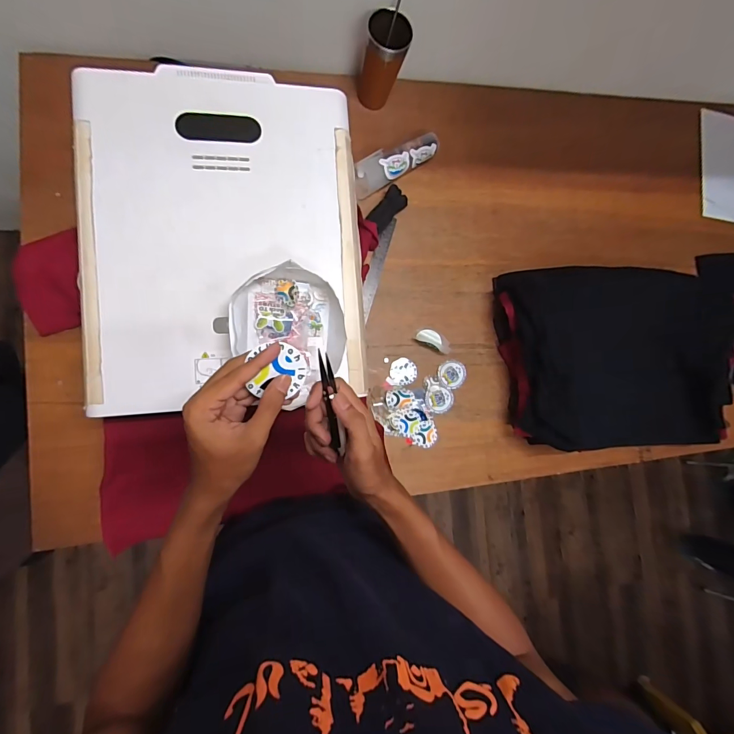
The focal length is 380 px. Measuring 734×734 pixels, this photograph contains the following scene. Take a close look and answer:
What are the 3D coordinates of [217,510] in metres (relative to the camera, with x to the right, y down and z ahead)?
(-0.140, 0.135, 0.342)

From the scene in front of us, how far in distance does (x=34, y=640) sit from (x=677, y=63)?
2563mm

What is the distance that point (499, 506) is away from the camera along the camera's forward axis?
165.9 centimetres

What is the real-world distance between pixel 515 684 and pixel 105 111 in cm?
82.5

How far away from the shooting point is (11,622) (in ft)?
3.798

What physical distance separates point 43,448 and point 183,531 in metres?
0.470

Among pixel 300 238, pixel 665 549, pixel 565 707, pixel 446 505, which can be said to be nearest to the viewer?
pixel 565 707

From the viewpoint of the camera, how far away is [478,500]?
1619 mm

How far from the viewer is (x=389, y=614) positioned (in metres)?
0.336

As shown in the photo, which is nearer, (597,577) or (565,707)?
(565,707)

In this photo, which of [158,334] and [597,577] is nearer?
[158,334]

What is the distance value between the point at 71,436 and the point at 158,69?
1.978ft

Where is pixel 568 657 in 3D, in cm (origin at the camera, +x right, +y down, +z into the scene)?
(84.4, 122.6, 158.0)

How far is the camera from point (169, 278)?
21.09 inches

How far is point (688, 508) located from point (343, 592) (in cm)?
221.7

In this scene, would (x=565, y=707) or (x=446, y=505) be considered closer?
(x=565, y=707)

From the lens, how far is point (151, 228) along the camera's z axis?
538 millimetres

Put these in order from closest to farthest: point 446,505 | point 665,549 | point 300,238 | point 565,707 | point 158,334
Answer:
point 565,707, point 158,334, point 300,238, point 446,505, point 665,549

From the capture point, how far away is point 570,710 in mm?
266

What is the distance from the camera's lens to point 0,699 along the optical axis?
3.709ft

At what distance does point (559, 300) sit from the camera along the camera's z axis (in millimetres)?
752

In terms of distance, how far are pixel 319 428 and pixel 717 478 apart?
232.9 centimetres

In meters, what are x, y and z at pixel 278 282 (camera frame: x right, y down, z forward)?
(-0.134, -0.126, 0.563)
